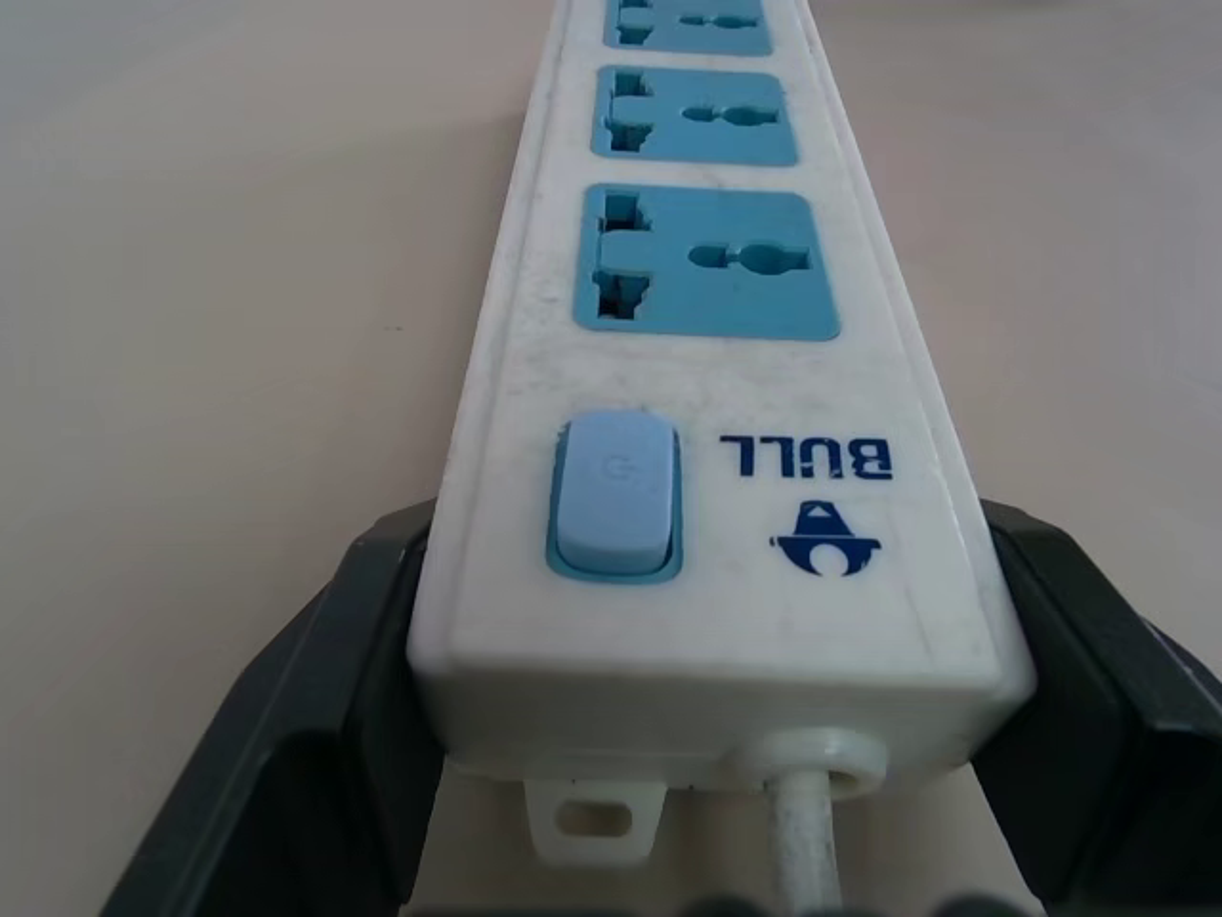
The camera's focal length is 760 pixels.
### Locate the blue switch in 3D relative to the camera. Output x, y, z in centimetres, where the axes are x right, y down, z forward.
[0.0, 0.2, 7.2]

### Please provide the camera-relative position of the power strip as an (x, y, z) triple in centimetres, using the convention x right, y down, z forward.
[0.9, 1.0, 6.9]

